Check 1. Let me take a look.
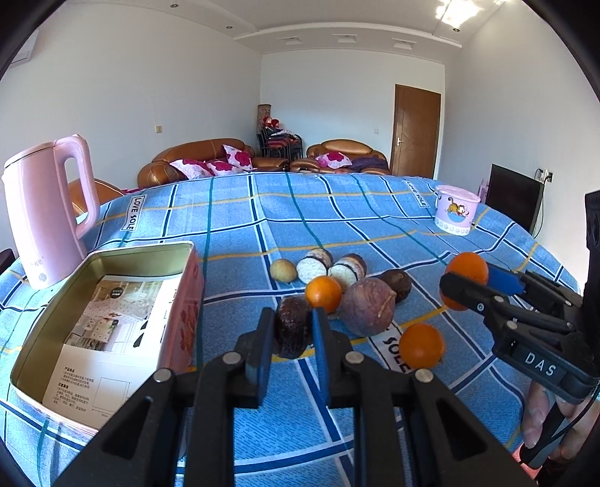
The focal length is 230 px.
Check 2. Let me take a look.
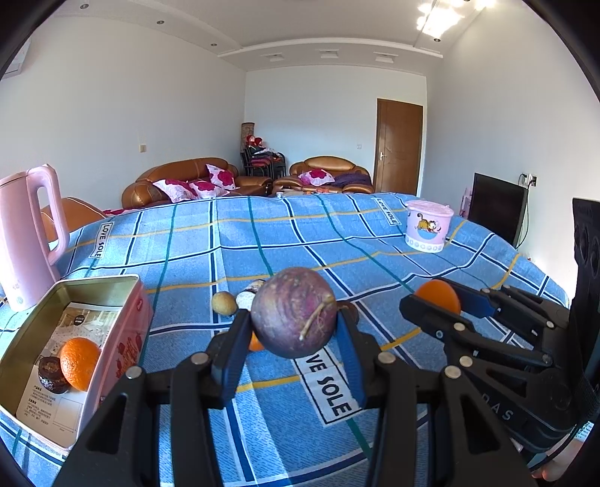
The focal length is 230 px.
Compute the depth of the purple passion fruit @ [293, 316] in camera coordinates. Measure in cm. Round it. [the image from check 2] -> roughly 10 centimeters
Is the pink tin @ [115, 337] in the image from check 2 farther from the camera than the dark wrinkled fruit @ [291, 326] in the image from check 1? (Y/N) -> Y
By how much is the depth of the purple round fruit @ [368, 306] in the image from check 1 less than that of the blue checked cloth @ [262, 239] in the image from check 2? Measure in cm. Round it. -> 22 centimeters
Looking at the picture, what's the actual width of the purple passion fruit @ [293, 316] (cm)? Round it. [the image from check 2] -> roughly 4 centimeters
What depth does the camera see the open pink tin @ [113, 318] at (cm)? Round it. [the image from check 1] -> roughly 18 centimeters
